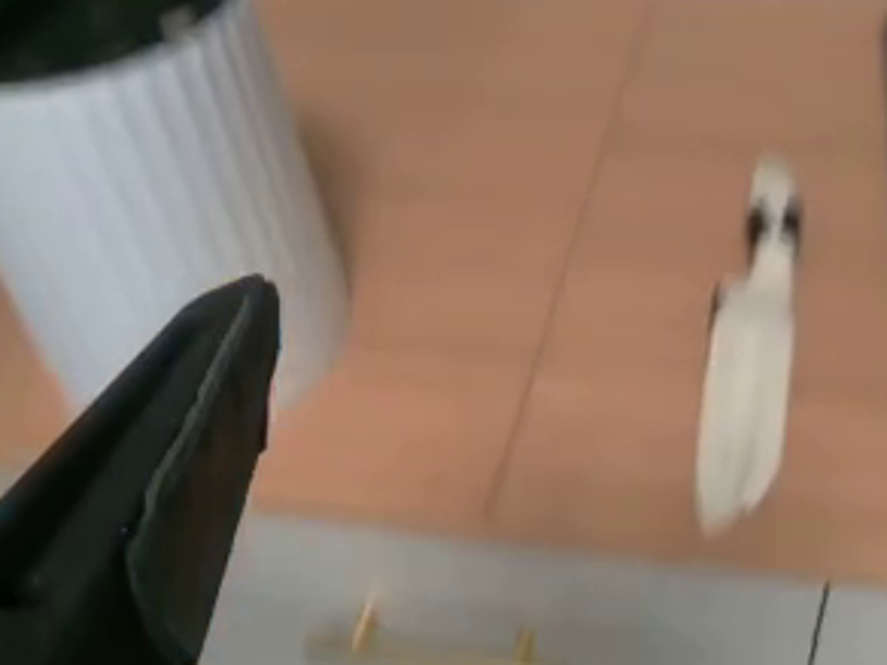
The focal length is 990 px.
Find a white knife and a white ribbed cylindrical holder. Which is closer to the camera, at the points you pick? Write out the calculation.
White knife: at (751, 378), depth ≈ 49.9 cm
White ribbed cylindrical holder: at (126, 162), depth ≈ 37.9 cm
Compare the depths: 37.9 < 49.9
Answer: white ribbed cylindrical holder
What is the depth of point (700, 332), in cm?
54.3
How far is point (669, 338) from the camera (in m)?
0.54
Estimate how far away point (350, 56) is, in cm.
77.9
